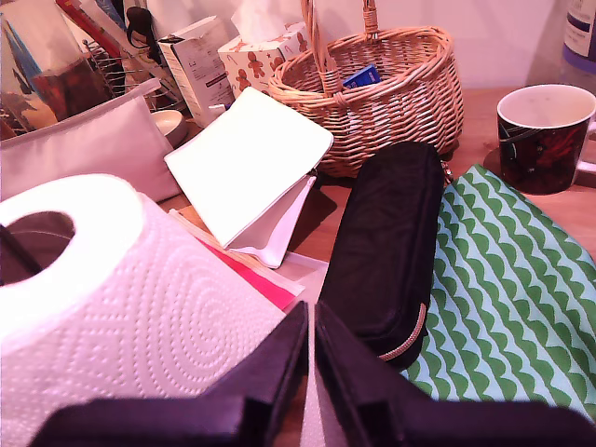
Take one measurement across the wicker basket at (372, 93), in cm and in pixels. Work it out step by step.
Real size: about 21.1 cm
Edge pixels: (268, 88), (461, 88)
Size in the image = 461 - 268 = 193 px
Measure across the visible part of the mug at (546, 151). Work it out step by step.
Real size: about 10.6 cm
Edge pixels: (546, 85), (546, 194)
Size in the image = 194 - 85 = 109 px
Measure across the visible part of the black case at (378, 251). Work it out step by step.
Real size: about 8.4 cm
Edge pixels: (333, 246), (433, 259)
Size in the image = sqrt((433 - 333)^2 + (259 - 246)^2) = 101 px
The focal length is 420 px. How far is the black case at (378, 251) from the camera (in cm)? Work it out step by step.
Depth = focal length * real size / size in the image = 420 * 8.4 / 101 = 34.9 cm
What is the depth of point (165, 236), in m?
0.16
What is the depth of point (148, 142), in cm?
53.5
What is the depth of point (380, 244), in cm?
33.2
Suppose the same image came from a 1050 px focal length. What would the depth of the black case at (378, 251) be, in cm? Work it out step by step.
Depth = focal length * real size / size in the image = 1050 * 8.4 / 101 = 87.3 cm
